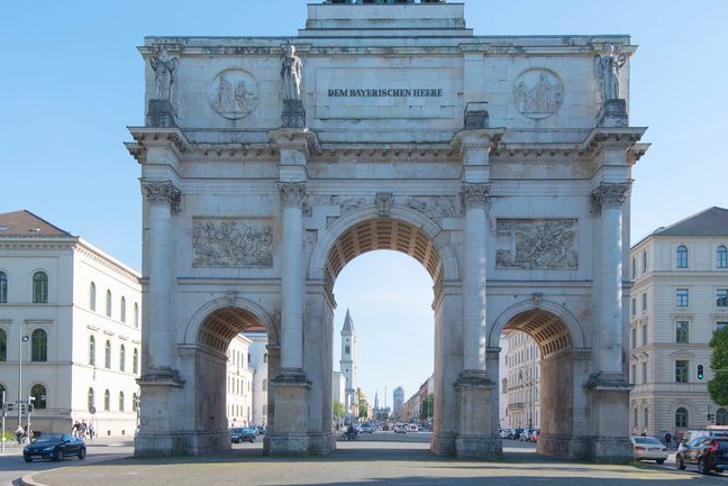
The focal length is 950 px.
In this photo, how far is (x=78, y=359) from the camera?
67.1 meters

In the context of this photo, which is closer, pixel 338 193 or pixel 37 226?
pixel 338 193

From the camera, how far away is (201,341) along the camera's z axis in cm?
4040

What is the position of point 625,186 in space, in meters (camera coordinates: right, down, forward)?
(10.43, -2.25, 37.64)

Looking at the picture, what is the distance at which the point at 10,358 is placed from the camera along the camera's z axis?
66425 mm

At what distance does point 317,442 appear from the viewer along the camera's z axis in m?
38.0

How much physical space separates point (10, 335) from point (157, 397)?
112 feet

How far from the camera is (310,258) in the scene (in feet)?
129

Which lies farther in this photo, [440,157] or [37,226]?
[37,226]

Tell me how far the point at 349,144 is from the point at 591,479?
18.3 metres

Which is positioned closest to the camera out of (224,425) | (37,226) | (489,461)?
(489,461)

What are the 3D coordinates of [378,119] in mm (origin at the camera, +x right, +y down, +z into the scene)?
(597, -5208, 40031)

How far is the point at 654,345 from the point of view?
240 feet

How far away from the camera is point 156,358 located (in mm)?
38077

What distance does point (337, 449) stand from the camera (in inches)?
1819

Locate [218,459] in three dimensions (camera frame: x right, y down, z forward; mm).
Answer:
(-5342, 7966, 34744)

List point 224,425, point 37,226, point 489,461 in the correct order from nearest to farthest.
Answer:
1. point 489,461
2. point 224,425
3. point 37,226

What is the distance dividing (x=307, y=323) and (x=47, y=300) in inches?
1349

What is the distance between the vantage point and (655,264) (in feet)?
242

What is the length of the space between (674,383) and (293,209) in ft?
147

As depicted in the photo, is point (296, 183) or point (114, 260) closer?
point (296, 183)

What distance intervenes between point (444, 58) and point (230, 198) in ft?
35.3

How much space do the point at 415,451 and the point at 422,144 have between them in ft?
50.7
